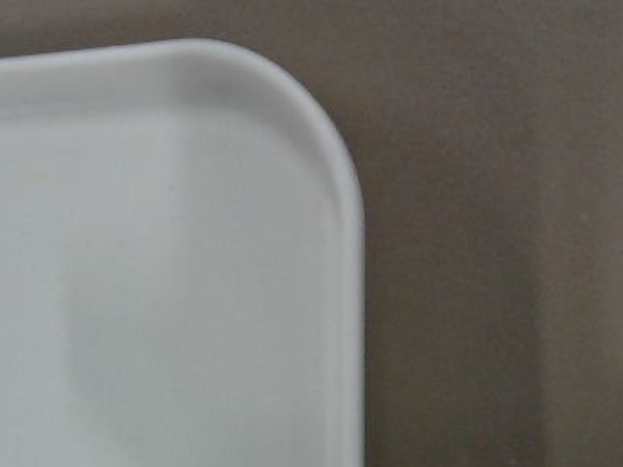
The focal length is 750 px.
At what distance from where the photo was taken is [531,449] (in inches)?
5.71

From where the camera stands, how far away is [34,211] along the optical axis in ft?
0.549

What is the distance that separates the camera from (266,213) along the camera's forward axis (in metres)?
0.151

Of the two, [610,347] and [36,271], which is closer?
[610,347]

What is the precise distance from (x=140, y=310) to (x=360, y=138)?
0.059m

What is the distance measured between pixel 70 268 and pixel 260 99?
5.7 cm

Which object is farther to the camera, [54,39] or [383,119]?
[54,39]

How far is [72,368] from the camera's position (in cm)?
16.4

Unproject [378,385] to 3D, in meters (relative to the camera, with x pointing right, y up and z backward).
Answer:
(0.014, -0.031, -0.153)

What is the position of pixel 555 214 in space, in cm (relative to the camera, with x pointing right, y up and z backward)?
(4.4, 0.3, -13.8)

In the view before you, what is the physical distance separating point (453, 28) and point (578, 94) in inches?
1.00

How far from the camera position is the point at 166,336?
0.518 ft

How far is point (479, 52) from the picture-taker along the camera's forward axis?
0.139m

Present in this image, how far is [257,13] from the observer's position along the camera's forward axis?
153 mm

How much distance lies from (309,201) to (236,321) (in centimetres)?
2.9

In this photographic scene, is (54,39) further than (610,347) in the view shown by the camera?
Yes

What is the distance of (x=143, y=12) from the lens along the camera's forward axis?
162 mm

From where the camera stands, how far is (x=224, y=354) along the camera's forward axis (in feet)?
0.505

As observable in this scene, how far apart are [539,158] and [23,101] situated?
11.0cm

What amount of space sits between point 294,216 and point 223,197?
0.016 m

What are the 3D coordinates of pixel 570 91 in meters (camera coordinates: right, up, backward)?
(0.045, 0.025, -0.135)
